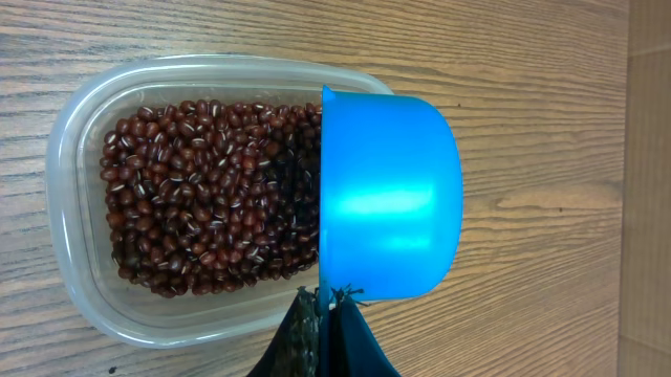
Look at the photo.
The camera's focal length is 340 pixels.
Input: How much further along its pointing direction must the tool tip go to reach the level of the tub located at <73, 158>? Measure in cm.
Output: 3.8
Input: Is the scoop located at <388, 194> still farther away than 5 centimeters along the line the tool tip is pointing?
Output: nope
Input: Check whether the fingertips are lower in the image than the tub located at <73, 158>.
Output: yep
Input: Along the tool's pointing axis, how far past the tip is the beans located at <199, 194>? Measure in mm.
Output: 66
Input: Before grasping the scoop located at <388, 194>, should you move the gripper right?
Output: yep
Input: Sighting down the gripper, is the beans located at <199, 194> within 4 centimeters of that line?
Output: nope
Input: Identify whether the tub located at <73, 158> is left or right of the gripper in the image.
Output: left
